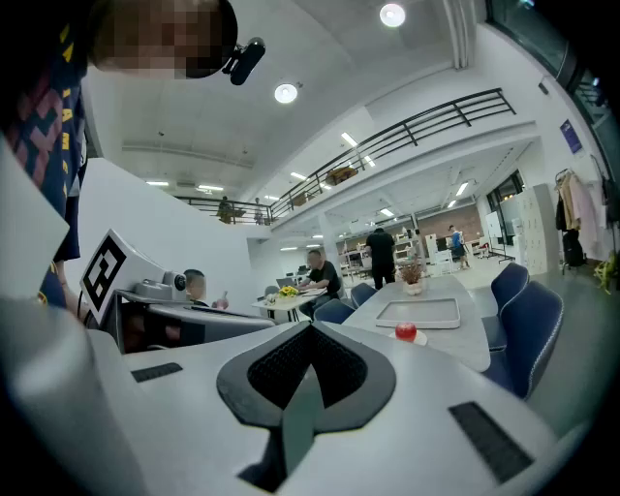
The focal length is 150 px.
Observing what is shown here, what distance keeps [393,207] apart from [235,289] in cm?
511.0

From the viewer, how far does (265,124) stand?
3.530 m

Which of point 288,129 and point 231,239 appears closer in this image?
point 231,239

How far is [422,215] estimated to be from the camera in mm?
5341

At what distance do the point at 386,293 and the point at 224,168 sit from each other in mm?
6656

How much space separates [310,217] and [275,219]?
194.9 centimetres

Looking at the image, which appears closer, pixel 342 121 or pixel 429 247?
pixel 342 121

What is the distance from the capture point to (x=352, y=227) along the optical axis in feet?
10.496

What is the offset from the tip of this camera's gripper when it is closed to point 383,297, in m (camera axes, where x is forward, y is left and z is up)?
(0.904, -0.543, -0.296)

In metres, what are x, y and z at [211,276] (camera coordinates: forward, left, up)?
(2.154, 1.669, -0.420)

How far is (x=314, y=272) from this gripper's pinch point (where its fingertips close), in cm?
212.8

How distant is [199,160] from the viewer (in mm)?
4084

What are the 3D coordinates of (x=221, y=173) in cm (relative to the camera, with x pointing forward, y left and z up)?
(511.1, 375.2, 322.8)

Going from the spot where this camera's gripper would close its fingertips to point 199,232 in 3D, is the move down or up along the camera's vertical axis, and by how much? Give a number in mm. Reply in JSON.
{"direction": "up", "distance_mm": 373}

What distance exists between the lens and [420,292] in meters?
0.856

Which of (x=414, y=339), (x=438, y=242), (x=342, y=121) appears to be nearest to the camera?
(x=414, y=339)

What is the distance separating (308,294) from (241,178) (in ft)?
20.605

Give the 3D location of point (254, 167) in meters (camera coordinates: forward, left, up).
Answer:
(5.305, 2.353, 3.466)

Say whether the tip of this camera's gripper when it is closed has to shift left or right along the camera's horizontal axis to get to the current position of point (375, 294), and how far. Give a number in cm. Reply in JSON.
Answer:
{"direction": "right", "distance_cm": 54.6}

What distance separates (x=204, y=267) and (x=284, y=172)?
492.9cm

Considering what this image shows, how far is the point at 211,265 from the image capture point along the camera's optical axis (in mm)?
2217

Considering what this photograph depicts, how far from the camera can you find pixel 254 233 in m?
4.783

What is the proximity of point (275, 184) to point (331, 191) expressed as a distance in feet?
12.468

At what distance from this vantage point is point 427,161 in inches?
80.16

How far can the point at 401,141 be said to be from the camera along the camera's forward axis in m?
2.434

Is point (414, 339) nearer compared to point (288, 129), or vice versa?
point (414, 339)

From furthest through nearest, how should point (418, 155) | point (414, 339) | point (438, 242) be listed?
point (438, 242), point (418, 155), point (414, 339)
